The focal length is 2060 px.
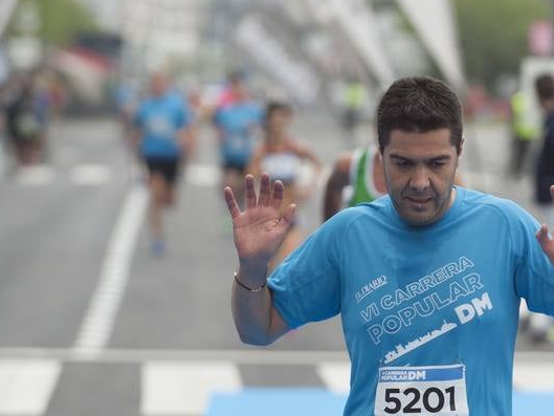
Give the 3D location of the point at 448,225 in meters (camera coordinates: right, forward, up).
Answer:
(0.40, 4.83, -0.04)

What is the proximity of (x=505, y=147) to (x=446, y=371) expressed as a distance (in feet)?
195

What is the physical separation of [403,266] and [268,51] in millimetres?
41998

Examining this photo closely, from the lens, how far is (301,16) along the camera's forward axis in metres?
49.0

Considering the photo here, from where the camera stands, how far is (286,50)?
47013mm

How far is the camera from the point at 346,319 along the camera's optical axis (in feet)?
16.1

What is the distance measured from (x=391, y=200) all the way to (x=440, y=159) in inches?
9.2

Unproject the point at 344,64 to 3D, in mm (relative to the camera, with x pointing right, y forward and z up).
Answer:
(2023, 62445, 4316)

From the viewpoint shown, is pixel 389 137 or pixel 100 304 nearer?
pixel 389 137

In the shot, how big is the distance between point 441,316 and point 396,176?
13.5 inches

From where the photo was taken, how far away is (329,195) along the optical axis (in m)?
10.6

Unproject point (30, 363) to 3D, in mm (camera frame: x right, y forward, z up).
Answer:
(-1780, 15108, -1126)

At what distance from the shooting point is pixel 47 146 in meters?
53.5

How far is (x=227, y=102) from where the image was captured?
27.1m

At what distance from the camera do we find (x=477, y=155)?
2109 inches

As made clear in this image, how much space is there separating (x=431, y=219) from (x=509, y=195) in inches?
1289

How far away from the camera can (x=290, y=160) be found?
1970cm

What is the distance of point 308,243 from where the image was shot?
4972 mm

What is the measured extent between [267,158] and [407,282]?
13.6 metres
